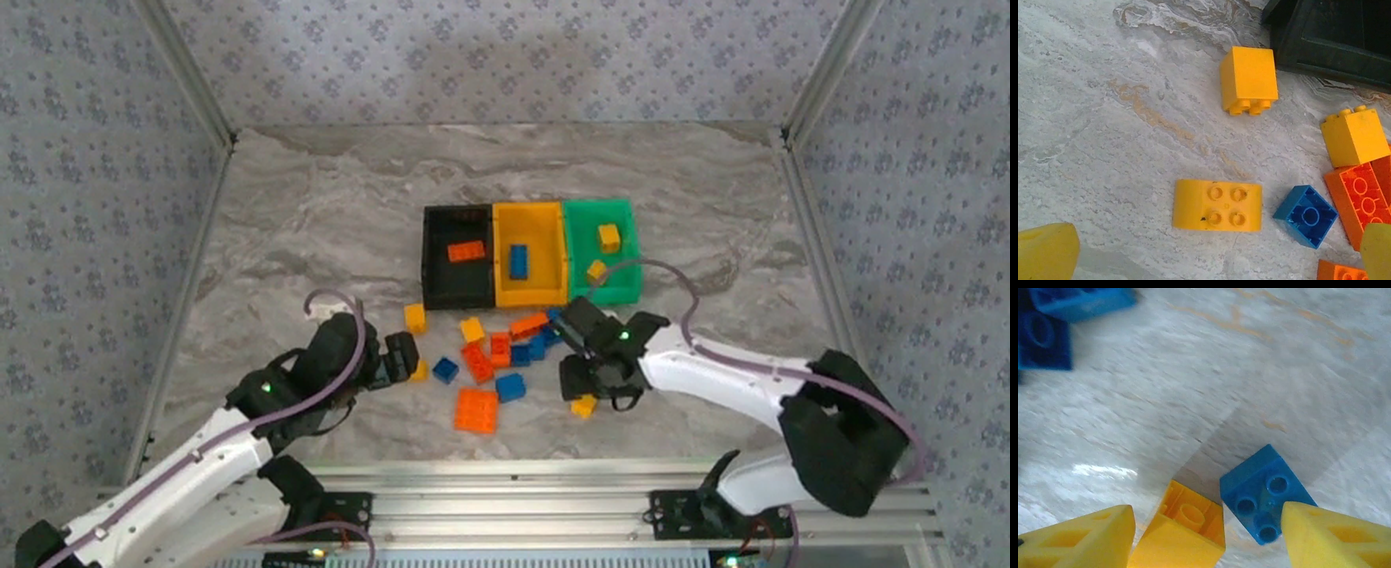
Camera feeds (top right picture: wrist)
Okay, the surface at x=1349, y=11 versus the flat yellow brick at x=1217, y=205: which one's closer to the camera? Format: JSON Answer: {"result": "flat yellow brick at x=1217, y=205"}
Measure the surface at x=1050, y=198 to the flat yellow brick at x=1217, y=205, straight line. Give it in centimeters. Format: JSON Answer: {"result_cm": 10.5}
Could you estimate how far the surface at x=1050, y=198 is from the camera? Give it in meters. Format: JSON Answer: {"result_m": 0.180}
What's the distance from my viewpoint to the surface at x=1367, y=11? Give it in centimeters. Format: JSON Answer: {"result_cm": 26.6}
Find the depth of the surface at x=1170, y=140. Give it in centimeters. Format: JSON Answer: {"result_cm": 20.5}
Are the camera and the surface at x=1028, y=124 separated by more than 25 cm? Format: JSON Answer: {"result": false}
